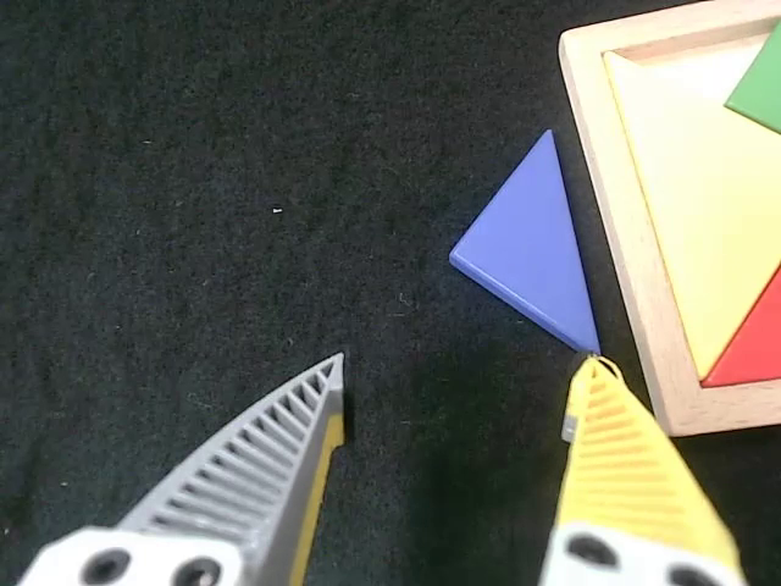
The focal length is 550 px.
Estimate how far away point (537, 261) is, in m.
0.15
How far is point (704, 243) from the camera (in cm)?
14.4
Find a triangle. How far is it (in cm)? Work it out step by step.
Pixel: (519, 247)
Opposite edges: (457, 267), (575, 241)
Size in the image = sqrt((575 - 457)^2 + (267 - 241)^2) = 121 px
Real size ≈ 3.2 cm
Depth = focal length * real size / size in the image = 550 * 3.2 / 121 = 14.5 cm
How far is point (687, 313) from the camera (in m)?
0.14
